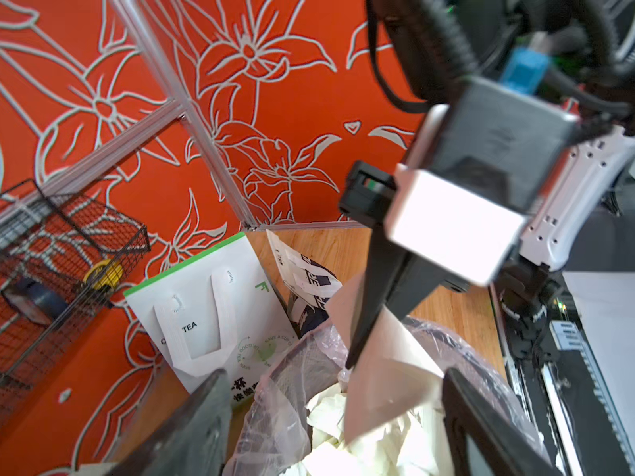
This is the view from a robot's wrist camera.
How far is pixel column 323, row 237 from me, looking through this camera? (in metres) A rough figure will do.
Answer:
Approximately 0.79 metres.
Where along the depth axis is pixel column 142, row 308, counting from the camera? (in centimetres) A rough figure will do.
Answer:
Approximately 44 centimetres.
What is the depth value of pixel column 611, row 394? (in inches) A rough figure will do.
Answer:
Approximately 15 inches.
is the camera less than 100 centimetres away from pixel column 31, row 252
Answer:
Yes.
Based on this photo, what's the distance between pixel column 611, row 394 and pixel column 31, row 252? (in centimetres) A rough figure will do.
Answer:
Approximately 93 centimetres.
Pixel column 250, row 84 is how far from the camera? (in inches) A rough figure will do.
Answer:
Approximately 26 inches.
